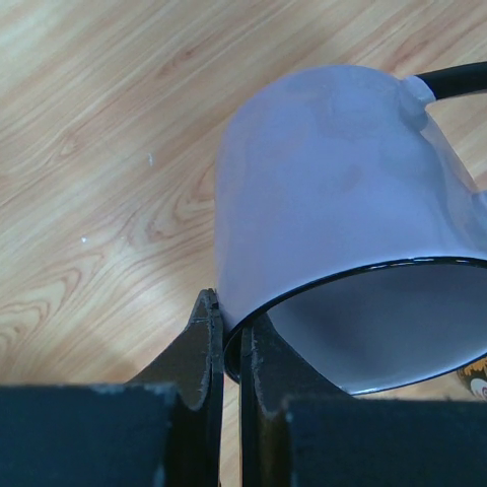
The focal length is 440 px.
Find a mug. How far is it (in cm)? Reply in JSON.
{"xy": [364, 240], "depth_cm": 9.9}
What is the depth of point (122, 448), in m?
0.031
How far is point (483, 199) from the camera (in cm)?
10.7
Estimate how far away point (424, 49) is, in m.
0.261
